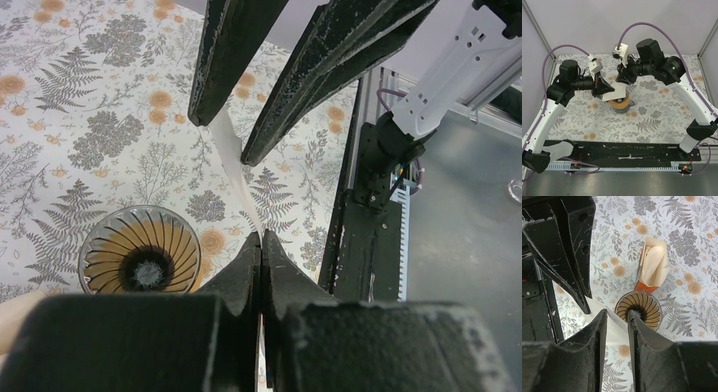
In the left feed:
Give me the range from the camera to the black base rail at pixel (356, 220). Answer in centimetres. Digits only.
56.9
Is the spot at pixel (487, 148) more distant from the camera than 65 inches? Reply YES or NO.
NO
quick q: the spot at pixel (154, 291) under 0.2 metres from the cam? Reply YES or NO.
NO
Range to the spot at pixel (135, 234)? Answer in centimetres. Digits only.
34.2
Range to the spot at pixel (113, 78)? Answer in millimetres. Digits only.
583
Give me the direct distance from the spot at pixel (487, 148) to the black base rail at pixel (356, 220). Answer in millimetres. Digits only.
433
